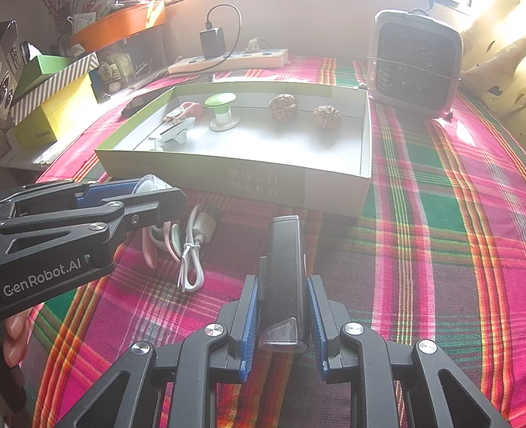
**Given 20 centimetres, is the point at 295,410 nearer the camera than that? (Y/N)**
Y

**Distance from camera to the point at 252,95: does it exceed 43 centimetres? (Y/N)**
N

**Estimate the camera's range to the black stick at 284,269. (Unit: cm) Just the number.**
10.8

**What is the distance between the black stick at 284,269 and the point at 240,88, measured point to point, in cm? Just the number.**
22.9

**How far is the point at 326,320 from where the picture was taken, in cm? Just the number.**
8.0

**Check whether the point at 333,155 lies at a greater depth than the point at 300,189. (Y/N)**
Y

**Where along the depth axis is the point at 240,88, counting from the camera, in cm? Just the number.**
25.7

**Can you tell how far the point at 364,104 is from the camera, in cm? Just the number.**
21.6

